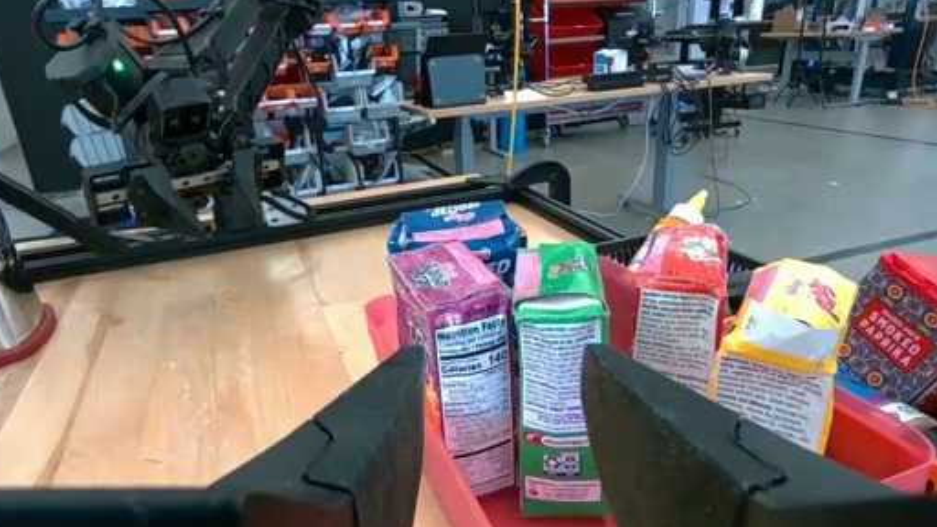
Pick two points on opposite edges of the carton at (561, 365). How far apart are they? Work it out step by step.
Real size ≈ 12.8 cm
Endpoints: (561, 244), (561, 515)
Size in the image = 515 - 244 = 271 px
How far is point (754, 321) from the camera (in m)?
0.231
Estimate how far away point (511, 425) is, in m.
0.286
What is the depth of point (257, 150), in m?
0.683
